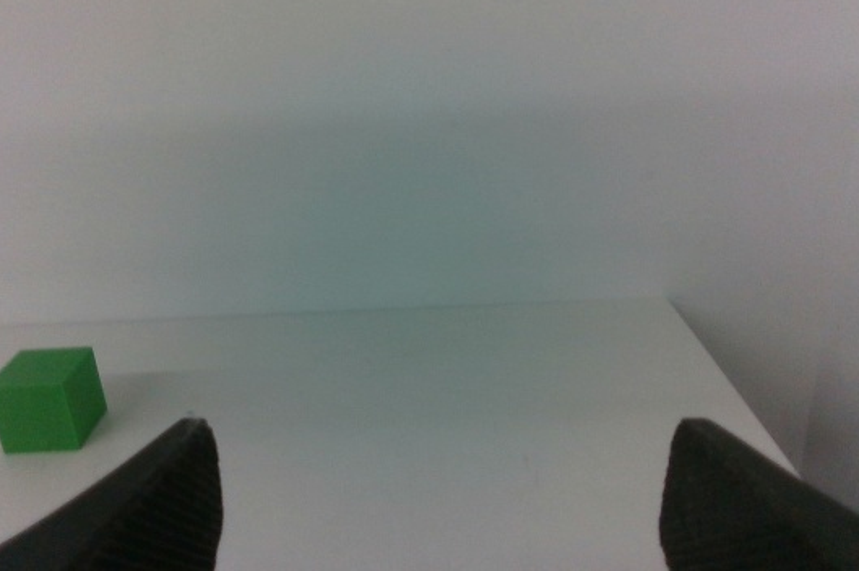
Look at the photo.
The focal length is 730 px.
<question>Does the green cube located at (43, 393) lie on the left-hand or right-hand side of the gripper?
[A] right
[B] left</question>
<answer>B</answer>
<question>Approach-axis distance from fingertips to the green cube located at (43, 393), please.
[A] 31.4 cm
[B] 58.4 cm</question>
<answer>A</answer>
